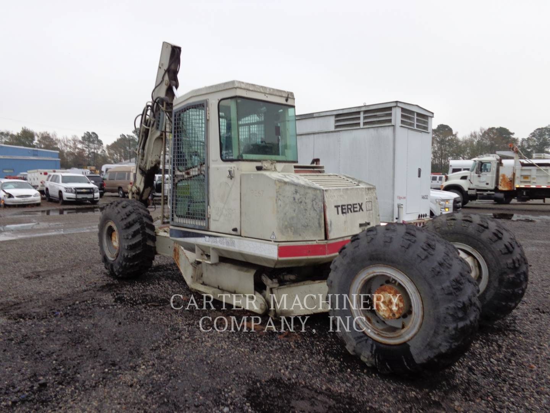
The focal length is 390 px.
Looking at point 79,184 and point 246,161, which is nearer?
point 246,161

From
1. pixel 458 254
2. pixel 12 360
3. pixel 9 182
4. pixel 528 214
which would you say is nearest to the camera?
pixel 458 254

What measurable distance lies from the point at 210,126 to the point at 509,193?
73.3ft

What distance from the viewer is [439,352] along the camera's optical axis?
9.42ft

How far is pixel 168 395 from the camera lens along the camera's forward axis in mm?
3086

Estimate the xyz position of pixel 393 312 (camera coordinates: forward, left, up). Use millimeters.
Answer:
(3246, -992, -886)

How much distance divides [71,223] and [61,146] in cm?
7425

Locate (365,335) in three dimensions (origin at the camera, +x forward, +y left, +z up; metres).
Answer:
(3.31, -0.77, -1.10)

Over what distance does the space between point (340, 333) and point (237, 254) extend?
5.07 ft

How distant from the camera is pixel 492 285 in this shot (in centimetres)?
408

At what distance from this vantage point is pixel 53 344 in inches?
157

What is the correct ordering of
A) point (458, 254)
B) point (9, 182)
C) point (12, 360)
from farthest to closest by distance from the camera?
point (9, 182) → point (12, 360) → point (458, 254)

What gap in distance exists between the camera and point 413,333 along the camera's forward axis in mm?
3016

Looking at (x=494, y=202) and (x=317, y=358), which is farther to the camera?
(x=494, y=202)

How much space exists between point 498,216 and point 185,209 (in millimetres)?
16117

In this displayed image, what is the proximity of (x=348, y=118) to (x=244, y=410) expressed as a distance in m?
8.42

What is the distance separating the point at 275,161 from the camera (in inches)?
178

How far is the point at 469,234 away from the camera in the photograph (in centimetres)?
421

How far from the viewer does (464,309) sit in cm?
286

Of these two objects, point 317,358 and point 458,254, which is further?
point 317,358

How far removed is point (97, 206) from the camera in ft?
70.6

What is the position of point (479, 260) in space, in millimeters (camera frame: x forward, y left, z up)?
(4160, -2203, -585)

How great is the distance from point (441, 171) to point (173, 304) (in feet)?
176
